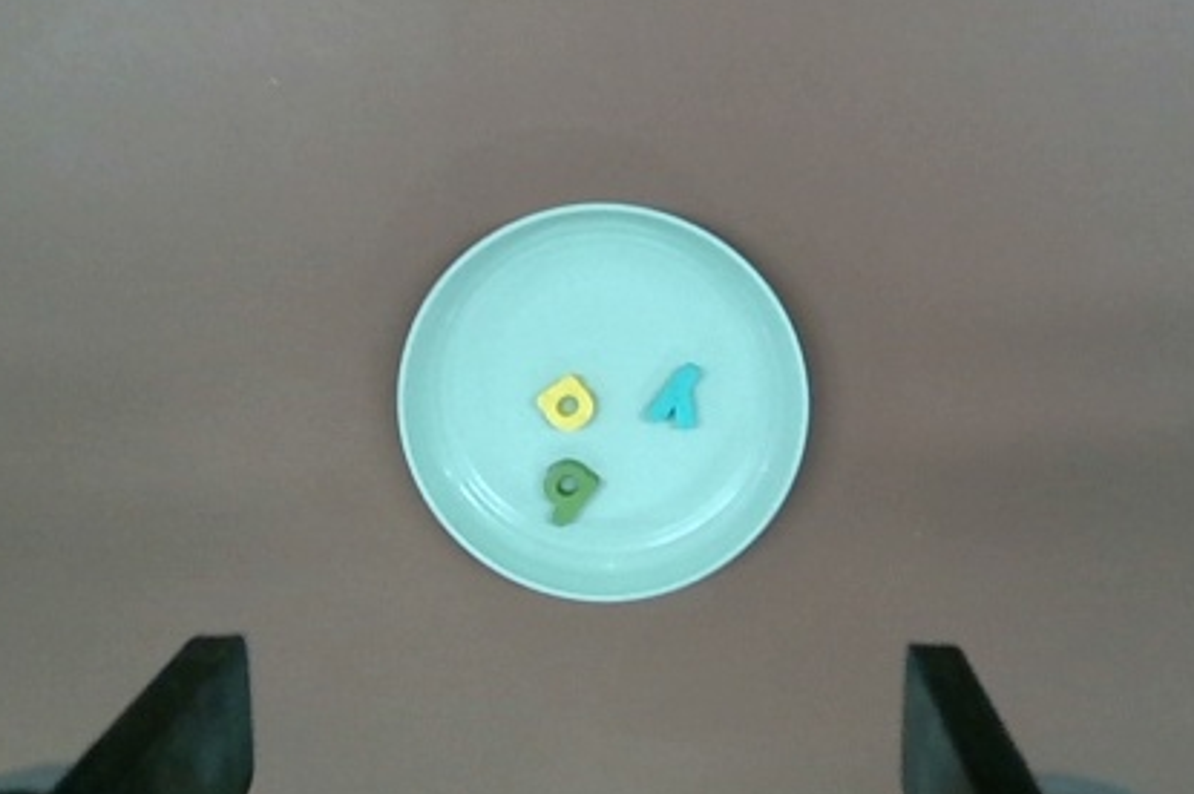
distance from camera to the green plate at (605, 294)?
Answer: 21.6in
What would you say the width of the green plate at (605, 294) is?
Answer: 7.8in
